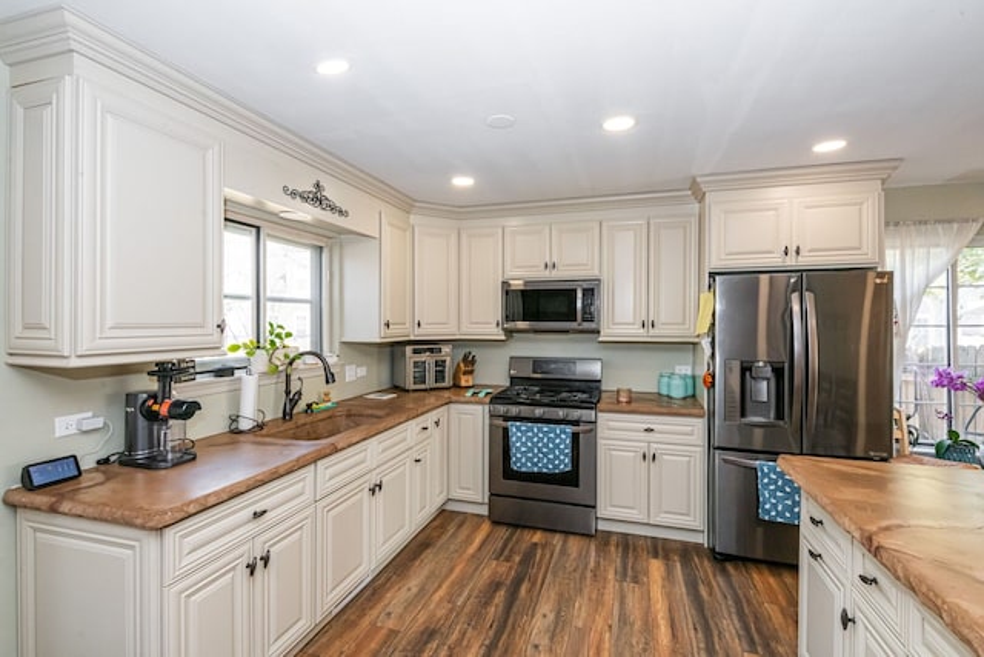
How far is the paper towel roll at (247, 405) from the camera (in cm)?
247.5
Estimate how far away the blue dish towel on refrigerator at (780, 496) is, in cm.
276.4
